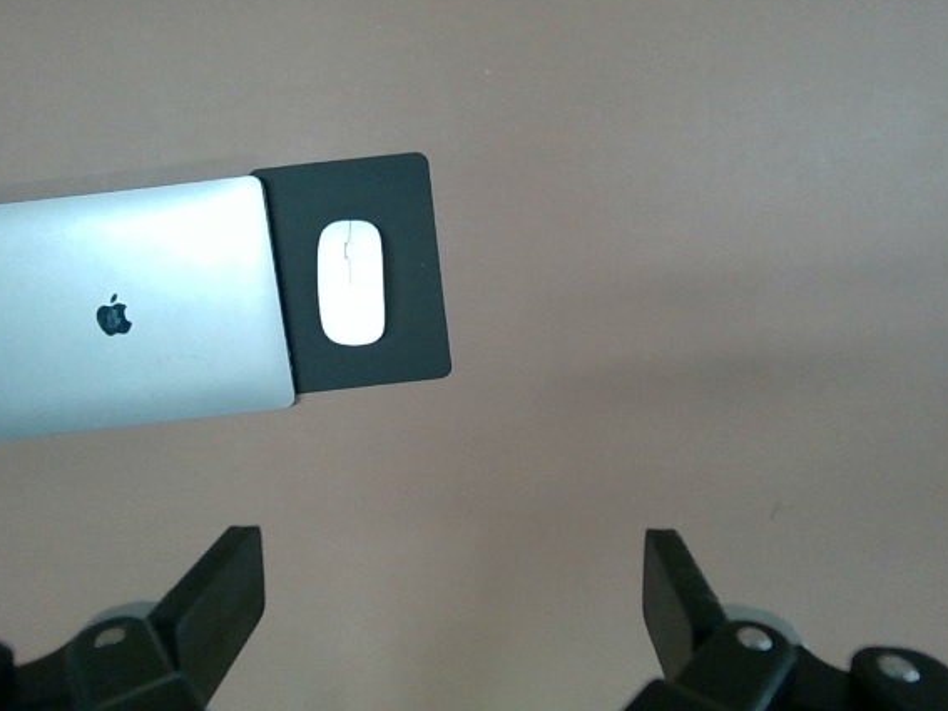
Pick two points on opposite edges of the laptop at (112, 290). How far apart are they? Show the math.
Actual span: about 20.9 cm
Edge pixels: (102, 195), (128, 426)
Apparent span = sqrt((128 - 102)^2 + (426 - 195)^2) = 232 px
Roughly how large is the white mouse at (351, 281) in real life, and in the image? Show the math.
Actual span: about 11.3 cm
Edge pixels: (351, 219), (351, 345)
Apparent span = 345 - 219 = 126 px
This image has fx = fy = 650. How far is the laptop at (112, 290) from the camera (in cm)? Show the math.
Depth = focal length * actual span / apparent span = 650 * 20.9 / 232 = 58.6 cm
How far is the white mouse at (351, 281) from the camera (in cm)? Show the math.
Depth = focal length * actual span / apparent span = 650 * 11.3 / 126 = 58.3 cm
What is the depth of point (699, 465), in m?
0.633
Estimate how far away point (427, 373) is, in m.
0.608
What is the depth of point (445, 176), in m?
0.586
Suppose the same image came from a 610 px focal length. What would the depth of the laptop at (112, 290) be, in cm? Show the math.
Depth = focal length * actual span / apparent span = 610 * 20.9 / 232 = 55.0 cm
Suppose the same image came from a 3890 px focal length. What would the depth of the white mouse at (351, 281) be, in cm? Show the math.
Depth = focal length * actual span / apparent span = 3890 * 11.3 / 126 = 348.9 cm
